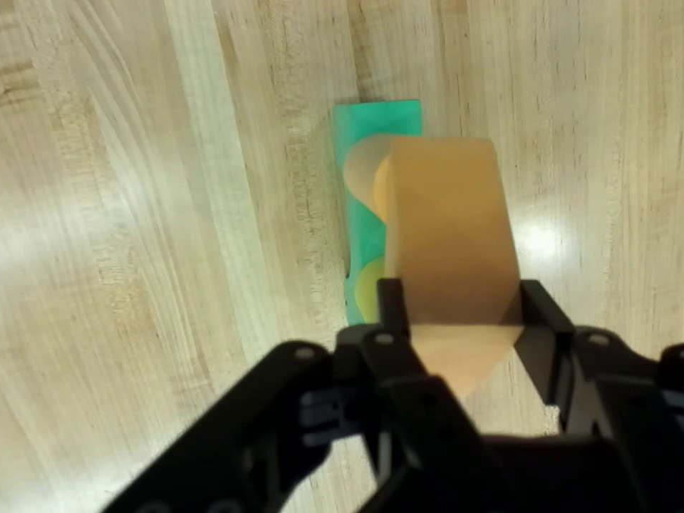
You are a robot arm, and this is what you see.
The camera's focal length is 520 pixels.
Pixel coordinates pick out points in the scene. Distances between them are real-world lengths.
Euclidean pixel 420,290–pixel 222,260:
22.1 cm
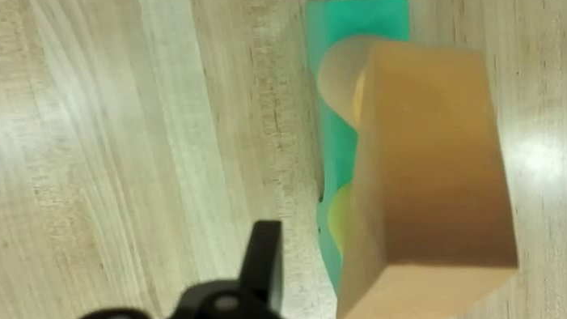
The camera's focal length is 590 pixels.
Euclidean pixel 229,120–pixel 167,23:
6.2 cm
